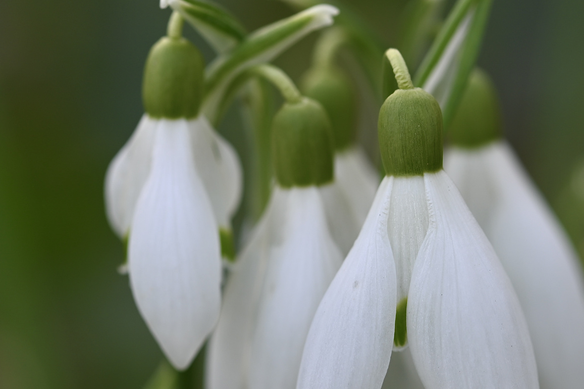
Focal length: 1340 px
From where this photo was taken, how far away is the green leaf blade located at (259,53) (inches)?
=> 4.4 in
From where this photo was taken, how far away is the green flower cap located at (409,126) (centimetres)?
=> 10.1 cm
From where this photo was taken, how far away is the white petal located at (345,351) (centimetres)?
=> 9.8 cm
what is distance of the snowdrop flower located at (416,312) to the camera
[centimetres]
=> 9.9 cm
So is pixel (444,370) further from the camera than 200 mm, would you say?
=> no
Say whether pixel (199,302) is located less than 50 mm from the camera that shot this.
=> no
